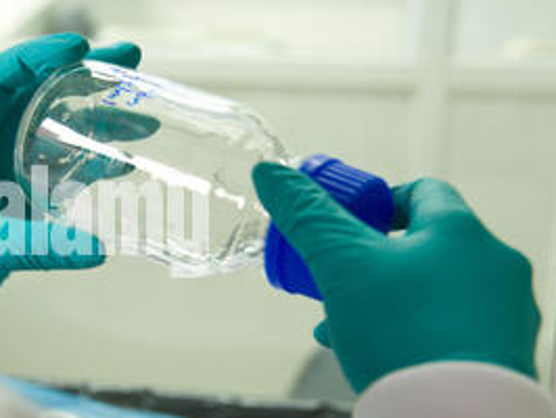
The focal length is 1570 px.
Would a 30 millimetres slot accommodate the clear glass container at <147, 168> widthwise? No
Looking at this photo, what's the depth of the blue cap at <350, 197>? Approx. 551 millimetres
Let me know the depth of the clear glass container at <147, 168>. Approx. 663 millimetres
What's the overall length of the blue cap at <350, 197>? Approx. 52 millimetres
